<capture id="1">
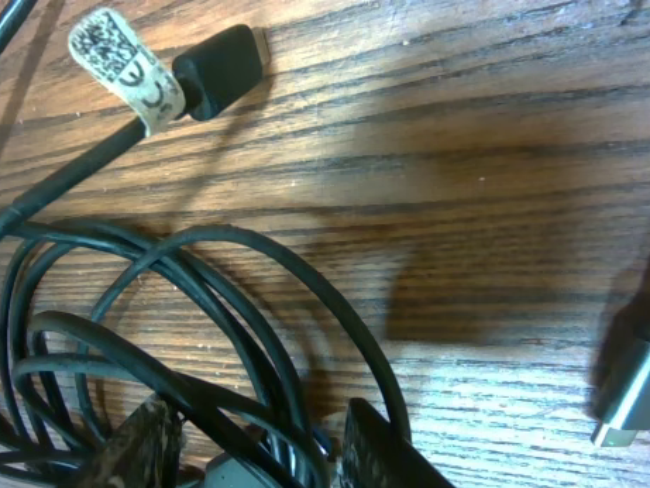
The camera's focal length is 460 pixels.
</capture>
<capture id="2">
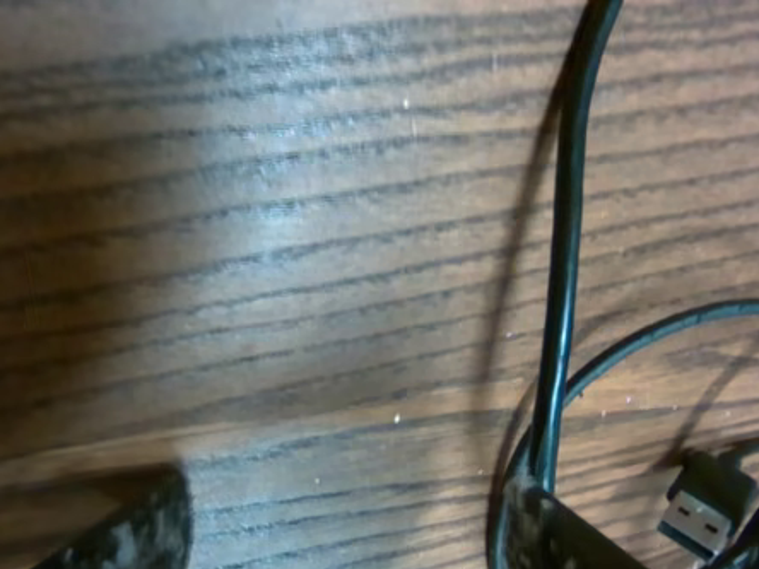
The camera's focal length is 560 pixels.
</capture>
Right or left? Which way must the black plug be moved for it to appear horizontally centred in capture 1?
right

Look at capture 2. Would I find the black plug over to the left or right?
right

